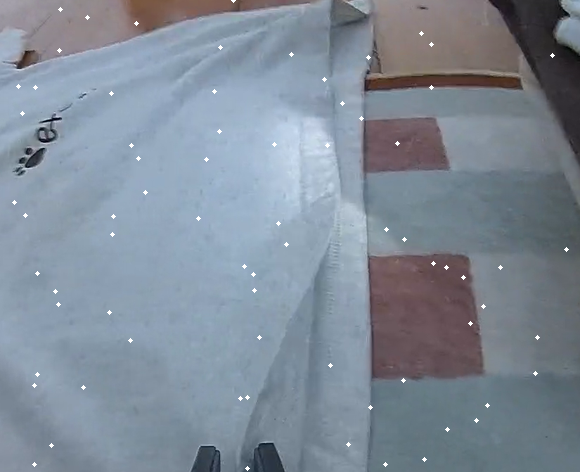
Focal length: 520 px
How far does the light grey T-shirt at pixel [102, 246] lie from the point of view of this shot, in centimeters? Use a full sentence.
Seen from the camera, the light grey T-shirt at pixel [102, 246] lies at a depth of 30.1 centimetres.
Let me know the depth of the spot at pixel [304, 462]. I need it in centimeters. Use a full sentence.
By my estimate, the spot at pixel [304, 462] is 18.7 centimetres from the camera.
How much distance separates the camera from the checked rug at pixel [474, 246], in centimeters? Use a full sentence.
The distance from the camera to the checked rug at pixel [474, 246] is 24.6 centimetres.
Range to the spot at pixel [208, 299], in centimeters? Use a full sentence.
The depth of the spot at pixel [208, 299] is 25.6 centimetres.
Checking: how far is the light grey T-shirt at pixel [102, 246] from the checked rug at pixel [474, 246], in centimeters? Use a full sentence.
The segment joining the light grey T-shirt at pixel [102, 246] and the checked rug at pixel [474, 246] has a length of 21.0 centimetres.
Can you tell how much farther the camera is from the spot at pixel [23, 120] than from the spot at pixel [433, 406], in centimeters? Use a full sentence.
The range offset of the spot at pixel [23, 120] beyond the spot at pixel [433, 406] is 24.7 centimetres.
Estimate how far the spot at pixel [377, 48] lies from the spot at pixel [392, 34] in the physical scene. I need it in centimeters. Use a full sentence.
The actual distance between the spot at pixel [392, 34] and the spot at pixel [377, 48] is close to 3.0 centimetres.
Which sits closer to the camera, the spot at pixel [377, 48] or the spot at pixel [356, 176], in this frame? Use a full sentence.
Weighing the spot at pixel [377, 48] against the spot at pixel [356, 176] for camera distance, the nearer is the spot at pixel [356, 176].
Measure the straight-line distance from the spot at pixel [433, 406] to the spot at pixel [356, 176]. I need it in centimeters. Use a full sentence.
The distance of the spot at pixel [433, 406] from the spot at pixel [356, 176] is about 14.4 centimetres.
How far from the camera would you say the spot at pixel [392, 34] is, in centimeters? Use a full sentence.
By my estimate, the spot at pixel [392, 34] is 43.8 centimetres from the camera.
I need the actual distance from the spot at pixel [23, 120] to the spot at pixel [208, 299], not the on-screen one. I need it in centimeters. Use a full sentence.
A string stretched from the spot at pixel [23, 120] to the spot at pixel [208, 299] would measure 31.4 centimetres.
